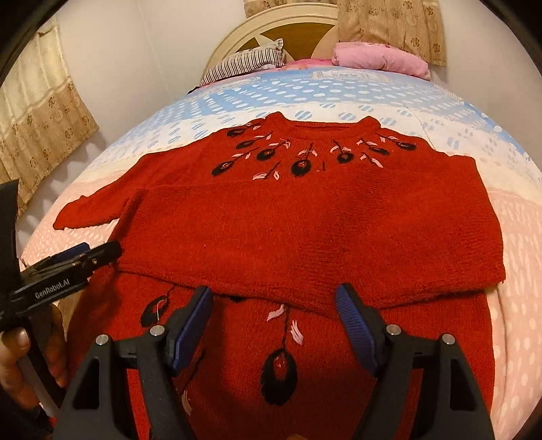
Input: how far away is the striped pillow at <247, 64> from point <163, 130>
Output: About 1071mm.
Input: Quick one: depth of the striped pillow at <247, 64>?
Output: The depth is 1058mm.
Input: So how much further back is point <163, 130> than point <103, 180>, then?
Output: 87mm behind.
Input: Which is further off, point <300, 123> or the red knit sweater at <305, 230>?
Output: Point <300, 123> is further.
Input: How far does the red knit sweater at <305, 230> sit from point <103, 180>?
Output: approx 484mm
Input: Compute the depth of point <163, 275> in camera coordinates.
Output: Point <163, 275> sits about 133mm away.
